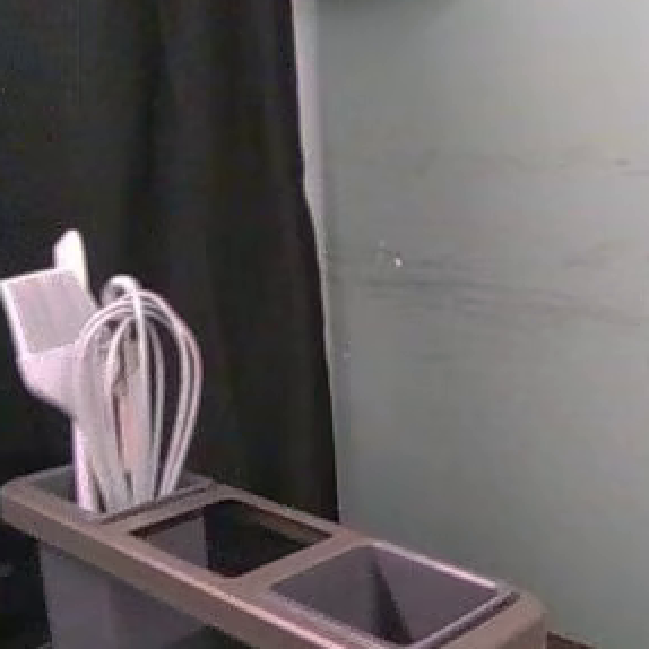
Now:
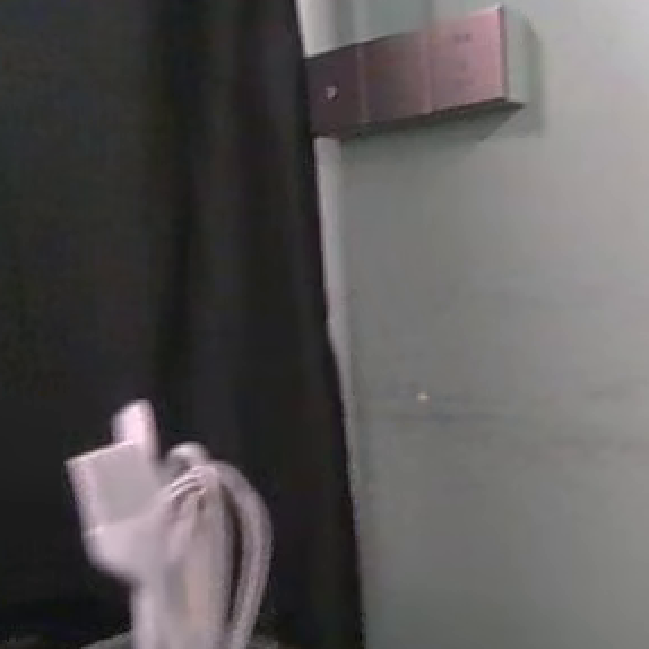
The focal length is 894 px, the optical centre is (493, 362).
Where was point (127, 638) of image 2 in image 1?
[67, 470]
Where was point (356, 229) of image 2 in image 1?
[332, 84]
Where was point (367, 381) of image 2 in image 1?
[342, 243]
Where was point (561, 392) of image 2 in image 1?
[537, 259]
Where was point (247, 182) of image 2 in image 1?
[218, 27]
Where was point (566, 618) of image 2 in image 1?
[533, 484]
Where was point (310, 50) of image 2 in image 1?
out of view
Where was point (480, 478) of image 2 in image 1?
[453, 344]
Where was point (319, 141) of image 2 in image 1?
out of view
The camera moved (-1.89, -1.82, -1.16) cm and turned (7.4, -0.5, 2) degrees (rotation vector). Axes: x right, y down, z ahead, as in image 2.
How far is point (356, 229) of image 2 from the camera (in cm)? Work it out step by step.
In image 1: (332, 84)
Lens distortion: small
With the camera's turn undone = (332, 84) rotated by (-7.4, 0.5, -2) degrees = (337, 212)
Shift in x = 337 − 356 = -19 px
Pixels from centre = 337 − 493 = -156 px
Depth = (focal length × move right − pixels from centre × move ahead) ÷ shift = (894 × (-1.89) − (-156) × (-1.16)) ÷ (-19) = (-1689.66 − 180.96) ÷ (-19) = -1870.62 ÷ (-19) = 98.5 cm
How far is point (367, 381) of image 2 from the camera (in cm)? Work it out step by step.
In image 1: (342, 243)
Lens distortion: small
With the camera's turn undone = (342, 243) rotated by (-7.4, 0.5, -2) degrees = (349, 364)
Shift in x = 349 − 367 = -18 px
Pixels from centre = 349 − 493 = -144 px
Depth = (focal length × move right − pixels from centre × move ahead) ÷ shift = (894 × (-1.89) − (-144) × (-1.16)) ÷ (-18) = (-1689.66 − 167.04) ÷ (-18) = -1856.7 ÷ (-18) = 103.2 cm
